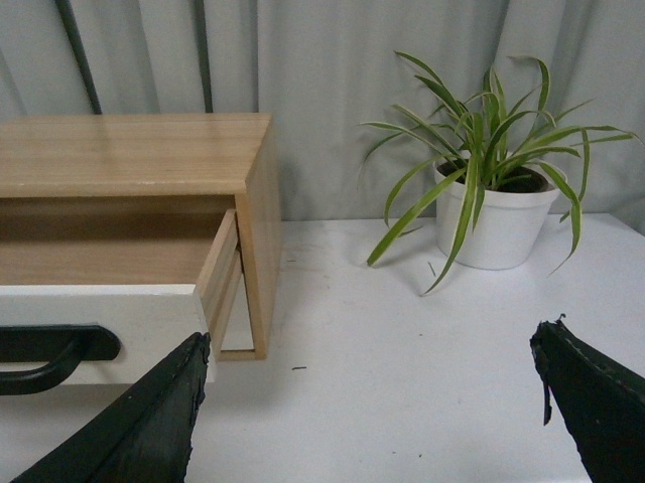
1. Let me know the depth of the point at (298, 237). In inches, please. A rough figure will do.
26 in
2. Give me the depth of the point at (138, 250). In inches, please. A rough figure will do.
15 in
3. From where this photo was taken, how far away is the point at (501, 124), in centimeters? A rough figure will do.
51 cm
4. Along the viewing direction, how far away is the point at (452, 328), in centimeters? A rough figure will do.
48 cm
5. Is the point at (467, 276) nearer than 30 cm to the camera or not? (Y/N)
N
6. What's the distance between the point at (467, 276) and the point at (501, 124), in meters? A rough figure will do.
0.21 m
